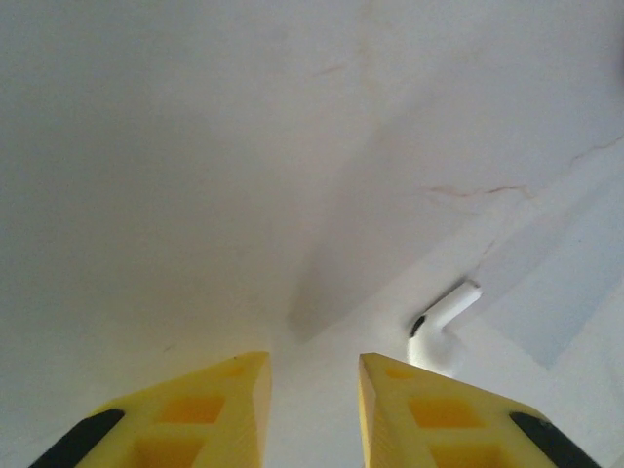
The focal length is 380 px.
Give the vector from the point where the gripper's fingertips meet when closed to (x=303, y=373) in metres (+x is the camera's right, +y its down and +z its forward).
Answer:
(-0.003, 0.004, 0.010)

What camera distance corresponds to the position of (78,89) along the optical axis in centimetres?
5.2

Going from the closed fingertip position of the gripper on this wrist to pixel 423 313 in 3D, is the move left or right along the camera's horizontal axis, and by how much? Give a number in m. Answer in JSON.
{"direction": "right", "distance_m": 0.033}

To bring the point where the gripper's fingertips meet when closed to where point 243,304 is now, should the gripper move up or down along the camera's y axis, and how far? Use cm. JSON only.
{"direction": "up", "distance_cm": 1.8}

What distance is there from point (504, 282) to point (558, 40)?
0.074 m

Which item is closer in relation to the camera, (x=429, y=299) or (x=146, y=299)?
(x=146, y=299)

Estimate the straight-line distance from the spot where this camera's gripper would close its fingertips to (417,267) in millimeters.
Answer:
38

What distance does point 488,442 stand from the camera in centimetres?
5.7

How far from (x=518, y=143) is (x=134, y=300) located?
9.8cm

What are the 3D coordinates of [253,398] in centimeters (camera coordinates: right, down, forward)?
(-1.1, 3.1, 7.2)

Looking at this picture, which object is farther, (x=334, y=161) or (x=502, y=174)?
(x=502, y=174)

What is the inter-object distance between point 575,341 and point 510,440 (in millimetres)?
168

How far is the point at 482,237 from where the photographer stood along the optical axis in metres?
0.111

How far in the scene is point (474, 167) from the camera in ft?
0.311

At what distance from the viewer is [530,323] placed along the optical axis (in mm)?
154

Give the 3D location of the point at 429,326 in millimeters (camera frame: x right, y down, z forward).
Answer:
(37, 28, 117)

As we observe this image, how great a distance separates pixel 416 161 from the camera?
0.281 ft

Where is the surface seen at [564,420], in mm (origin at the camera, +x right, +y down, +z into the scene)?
(166, 122, 248)

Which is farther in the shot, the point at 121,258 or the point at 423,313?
the point at 423,313

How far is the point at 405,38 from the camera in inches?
2.76

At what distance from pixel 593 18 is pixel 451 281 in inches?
2.89

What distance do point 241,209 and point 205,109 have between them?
1.9 centimetres

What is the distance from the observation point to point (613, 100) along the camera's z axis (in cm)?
10.8

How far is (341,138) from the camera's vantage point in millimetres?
74

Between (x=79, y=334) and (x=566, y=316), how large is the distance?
185mm
